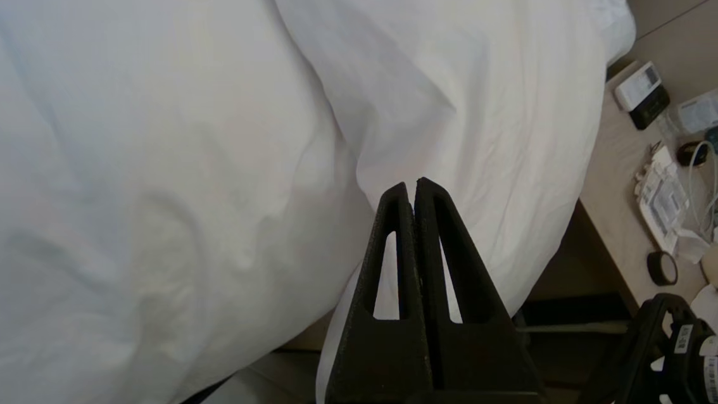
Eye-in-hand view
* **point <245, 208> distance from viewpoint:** 25.5 cm.
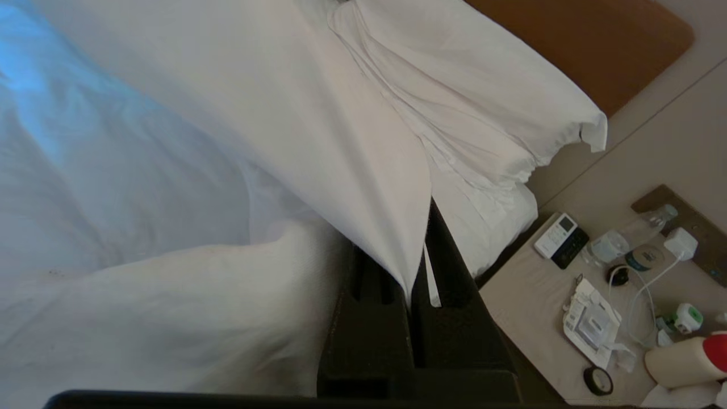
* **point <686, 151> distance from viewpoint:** 80.9 cm.
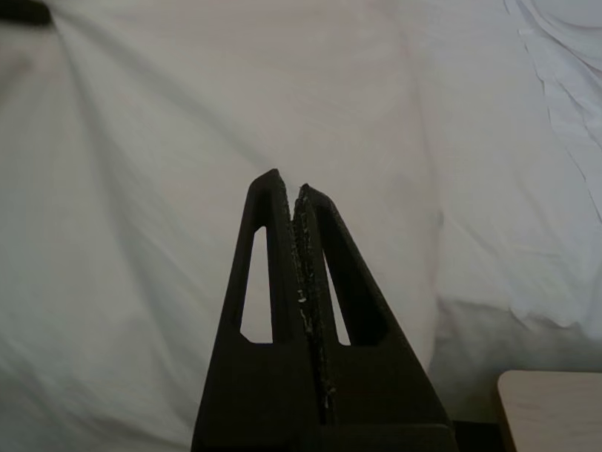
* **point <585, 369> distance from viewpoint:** 49.8 cm.
